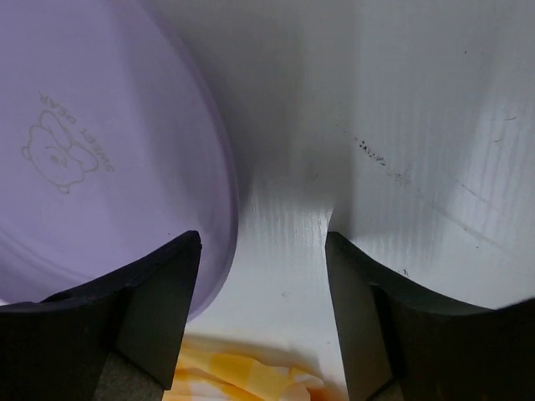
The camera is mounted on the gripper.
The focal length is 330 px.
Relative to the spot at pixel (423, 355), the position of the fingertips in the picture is higher.
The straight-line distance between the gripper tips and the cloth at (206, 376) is 0.119 meters.
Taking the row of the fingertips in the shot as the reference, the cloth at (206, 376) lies below it.
